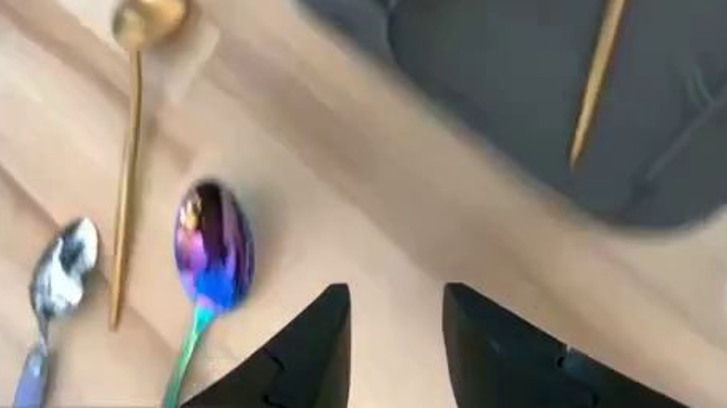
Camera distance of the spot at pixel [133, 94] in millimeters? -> 257 millimetres.
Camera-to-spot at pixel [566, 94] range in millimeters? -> 200 millimetres.
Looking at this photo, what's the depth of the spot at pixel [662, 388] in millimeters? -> 189 millimetres.
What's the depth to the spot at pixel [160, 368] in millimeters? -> 251 millimetres.
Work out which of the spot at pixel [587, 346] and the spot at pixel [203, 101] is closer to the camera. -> The spot at pixel [587, 346].
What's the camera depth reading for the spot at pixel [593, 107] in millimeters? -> 197 millimetres.
